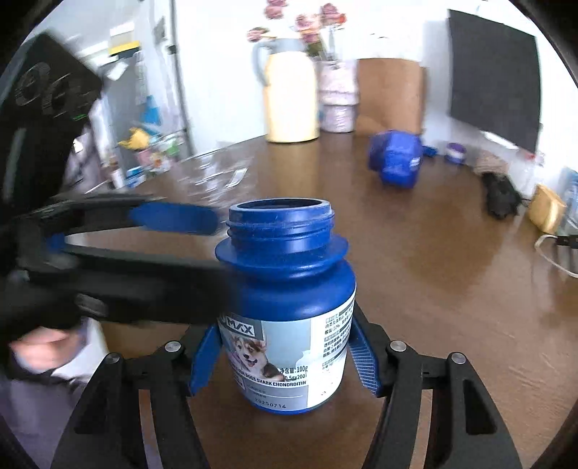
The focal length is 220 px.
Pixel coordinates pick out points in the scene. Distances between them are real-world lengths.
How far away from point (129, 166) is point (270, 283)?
9.586 ft

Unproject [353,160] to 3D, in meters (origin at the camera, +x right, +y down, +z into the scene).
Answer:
(0.134, -0.169, 0.410)

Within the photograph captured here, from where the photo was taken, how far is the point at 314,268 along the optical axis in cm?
7.6

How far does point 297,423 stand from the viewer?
0.327 ft

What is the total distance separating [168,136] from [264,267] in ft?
6.041

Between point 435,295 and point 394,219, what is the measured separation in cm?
11.7

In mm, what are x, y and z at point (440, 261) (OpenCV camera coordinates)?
(159, 17, 189)

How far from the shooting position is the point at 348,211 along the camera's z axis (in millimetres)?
264

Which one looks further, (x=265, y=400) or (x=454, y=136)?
(x=454, y=136)

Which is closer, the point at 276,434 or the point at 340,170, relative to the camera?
the point at 276,434

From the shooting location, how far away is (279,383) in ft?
0.268

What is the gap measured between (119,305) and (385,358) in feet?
0.286

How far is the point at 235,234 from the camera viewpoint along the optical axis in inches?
3.15

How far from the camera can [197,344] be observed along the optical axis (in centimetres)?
7.6

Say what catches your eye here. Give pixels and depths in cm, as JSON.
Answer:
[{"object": "brown desk", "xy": [451, 288], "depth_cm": 16.2}]

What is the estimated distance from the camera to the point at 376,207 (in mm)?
270

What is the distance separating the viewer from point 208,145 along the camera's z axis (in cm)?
138.9

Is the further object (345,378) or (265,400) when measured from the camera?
(345,378)
